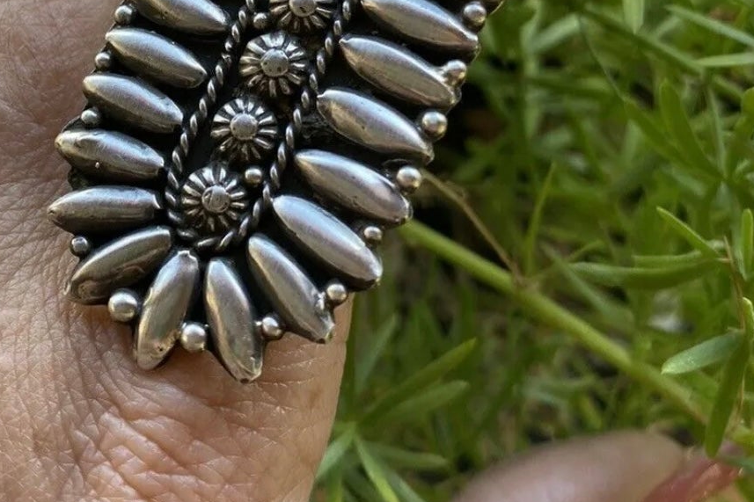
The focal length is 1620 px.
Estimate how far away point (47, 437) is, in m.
0.146
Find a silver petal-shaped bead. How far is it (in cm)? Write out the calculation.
Position in the image: (232, 321)
Edges: (215, 257), (248, 381)
Apparent size = sqrt((248 - 215)**2 + (381 - 257)**2) = 128 px
Physical size ~ 1.1 cm
Distance from the camera = focal length * physical size / apparent size = 1620 * 1.1 / 128 = 13.9 cm
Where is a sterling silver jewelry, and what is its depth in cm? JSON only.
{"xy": [292, 50], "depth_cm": 14.0}
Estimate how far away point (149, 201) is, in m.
0.139
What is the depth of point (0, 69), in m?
0.161
